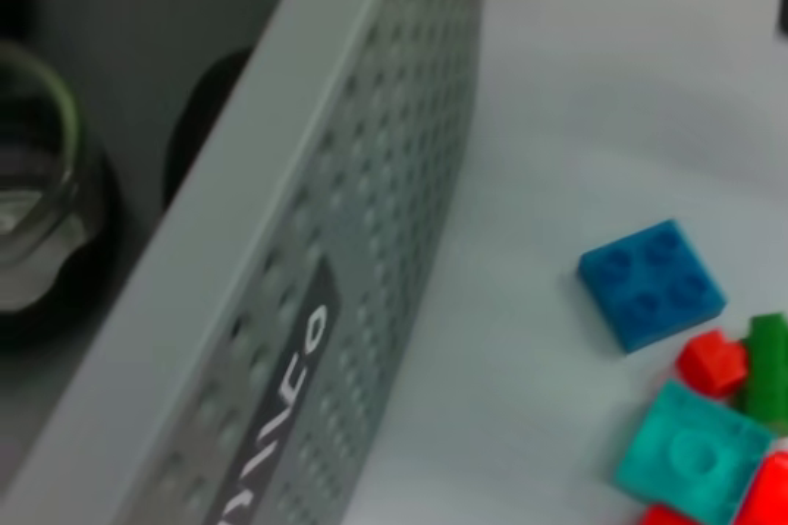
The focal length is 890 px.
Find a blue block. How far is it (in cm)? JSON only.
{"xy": [647, 279], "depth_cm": 25.3}
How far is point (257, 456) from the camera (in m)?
0.137
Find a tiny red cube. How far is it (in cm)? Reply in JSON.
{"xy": [712, 362], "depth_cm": 23.9}
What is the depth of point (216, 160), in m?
0.094
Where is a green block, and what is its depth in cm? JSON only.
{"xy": [768, 399], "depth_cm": 23.6}
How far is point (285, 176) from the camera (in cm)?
9.4
